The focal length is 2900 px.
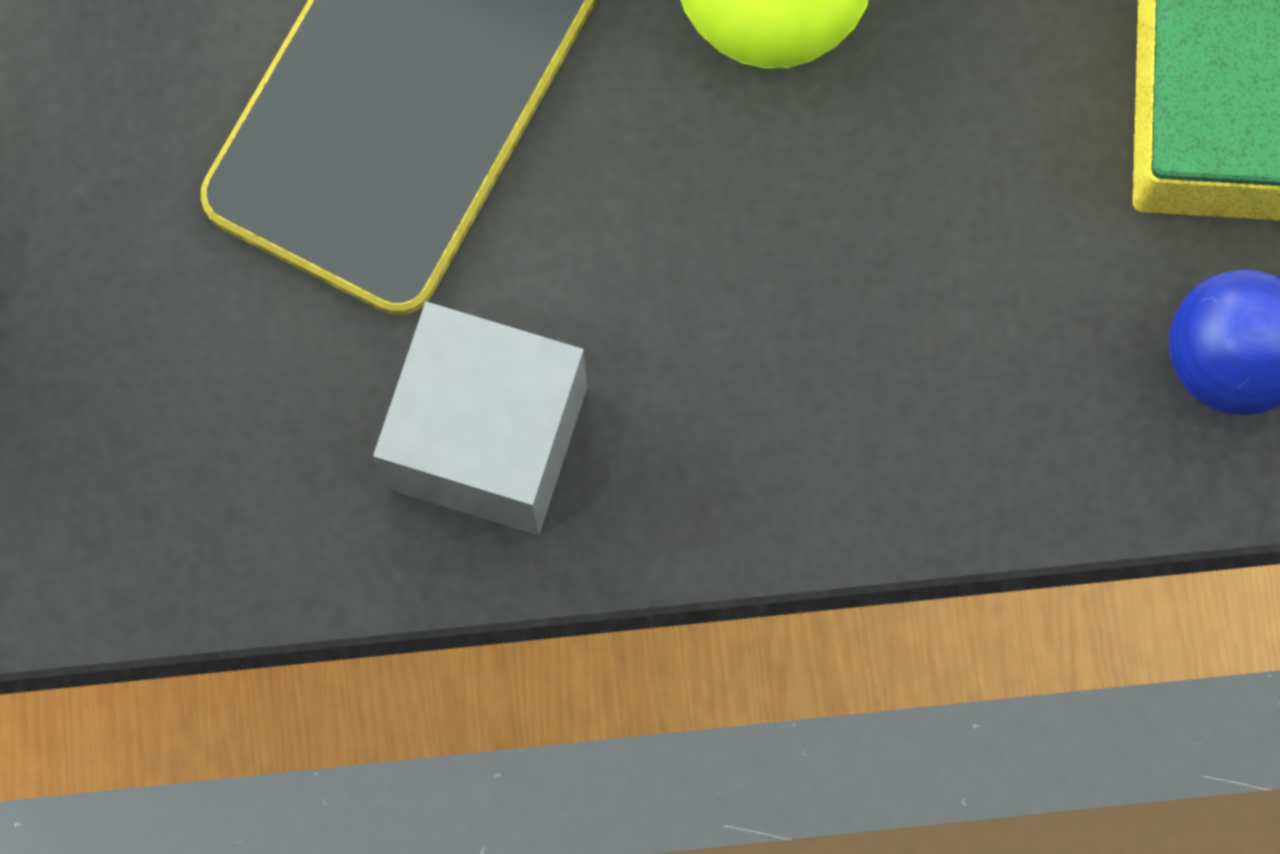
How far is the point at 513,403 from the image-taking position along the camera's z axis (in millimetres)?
825

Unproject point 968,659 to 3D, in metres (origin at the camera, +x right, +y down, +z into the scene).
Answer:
(0.203, 0.143, 1.790)

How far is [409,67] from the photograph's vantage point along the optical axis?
88.8 centimetres

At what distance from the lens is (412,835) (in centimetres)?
49.0

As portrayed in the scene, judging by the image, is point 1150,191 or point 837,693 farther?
point 837,693

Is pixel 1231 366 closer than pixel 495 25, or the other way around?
pixel 1231 366

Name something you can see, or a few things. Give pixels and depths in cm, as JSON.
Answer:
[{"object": "cube", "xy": [482, 418], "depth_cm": 82.4}]

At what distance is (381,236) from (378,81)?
0.049 metres

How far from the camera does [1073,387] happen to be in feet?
2.867

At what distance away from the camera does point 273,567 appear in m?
0.863

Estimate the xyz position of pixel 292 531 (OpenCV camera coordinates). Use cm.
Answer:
(-10.4, 3.1, 86.5)

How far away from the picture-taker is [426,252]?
0.875 meters

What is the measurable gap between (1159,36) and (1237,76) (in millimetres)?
26

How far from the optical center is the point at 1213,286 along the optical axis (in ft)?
2.773

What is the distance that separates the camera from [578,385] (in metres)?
0.846

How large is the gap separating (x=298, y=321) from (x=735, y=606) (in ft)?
0.518

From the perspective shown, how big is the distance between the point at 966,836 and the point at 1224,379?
34.2cm
